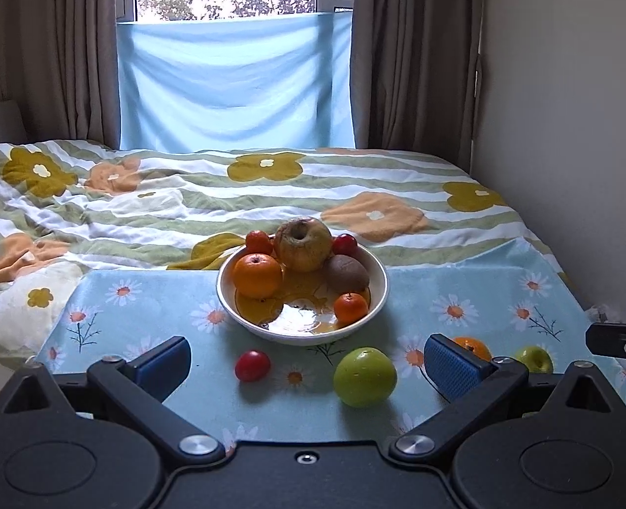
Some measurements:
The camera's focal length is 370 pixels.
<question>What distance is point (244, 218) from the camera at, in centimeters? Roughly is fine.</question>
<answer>98cm from the camera.</answer>
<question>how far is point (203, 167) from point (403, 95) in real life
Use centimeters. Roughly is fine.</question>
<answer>They're about 89cm apart.</answer>
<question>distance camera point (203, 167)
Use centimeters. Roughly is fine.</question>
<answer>The depth is 121cm.</answer>
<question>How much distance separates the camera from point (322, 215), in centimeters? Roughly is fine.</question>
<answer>100cm, roughly.</answer>
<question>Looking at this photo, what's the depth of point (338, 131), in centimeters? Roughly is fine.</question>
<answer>Approximately 168cm.</answer>
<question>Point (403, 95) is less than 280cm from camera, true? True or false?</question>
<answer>true</answer>
